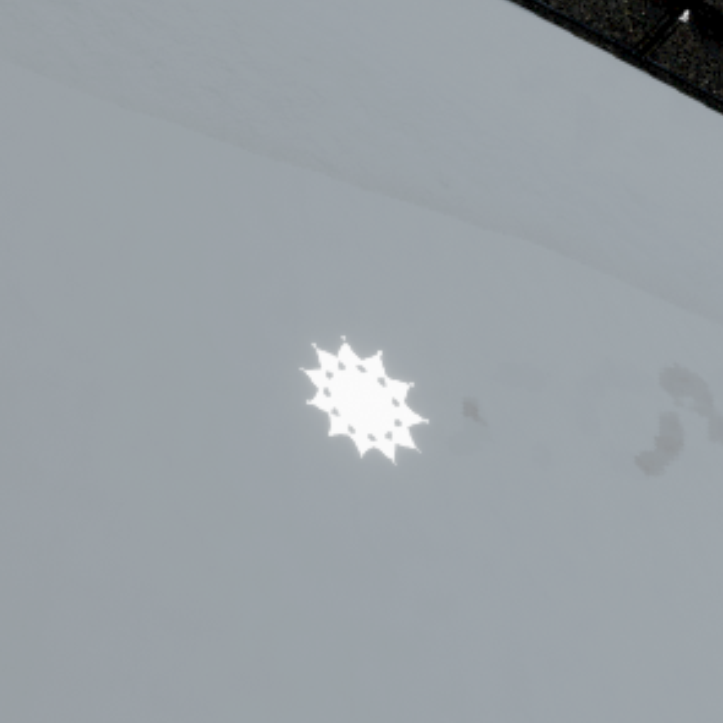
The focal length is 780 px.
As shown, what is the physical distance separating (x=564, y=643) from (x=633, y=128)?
13.3 feet

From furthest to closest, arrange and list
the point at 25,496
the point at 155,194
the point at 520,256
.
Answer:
the point at 520,256 > the point at 155,194 > the point at 25,496

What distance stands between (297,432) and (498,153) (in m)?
2.53

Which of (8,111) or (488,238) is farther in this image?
(488,238)

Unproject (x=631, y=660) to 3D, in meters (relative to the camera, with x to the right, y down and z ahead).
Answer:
(0.99, 1.07, 2.96)

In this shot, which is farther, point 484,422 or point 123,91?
point 123,91

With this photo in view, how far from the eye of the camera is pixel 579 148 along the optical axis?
198 inches

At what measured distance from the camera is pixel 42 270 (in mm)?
2651

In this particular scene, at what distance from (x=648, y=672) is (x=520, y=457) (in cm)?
89

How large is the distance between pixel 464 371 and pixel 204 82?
194 centimetres

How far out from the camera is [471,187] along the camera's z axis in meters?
4.38

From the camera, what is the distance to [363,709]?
2.43 m

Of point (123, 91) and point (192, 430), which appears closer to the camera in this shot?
point (192, 430)

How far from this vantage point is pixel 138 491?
2.44 metres

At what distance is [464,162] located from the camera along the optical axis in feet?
14.5

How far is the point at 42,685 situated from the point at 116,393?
0.84 meters

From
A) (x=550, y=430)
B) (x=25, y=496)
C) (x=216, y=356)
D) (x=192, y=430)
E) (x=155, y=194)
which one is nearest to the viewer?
(x=25, y=496)

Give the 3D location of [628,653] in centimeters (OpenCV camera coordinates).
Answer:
(99, 105, 298)

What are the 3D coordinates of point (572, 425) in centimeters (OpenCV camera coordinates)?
(93, 26, 344)

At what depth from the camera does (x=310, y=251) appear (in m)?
3.25

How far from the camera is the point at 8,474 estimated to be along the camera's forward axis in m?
2.31

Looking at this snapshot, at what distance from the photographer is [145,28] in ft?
12.2

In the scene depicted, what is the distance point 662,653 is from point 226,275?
2.17 m
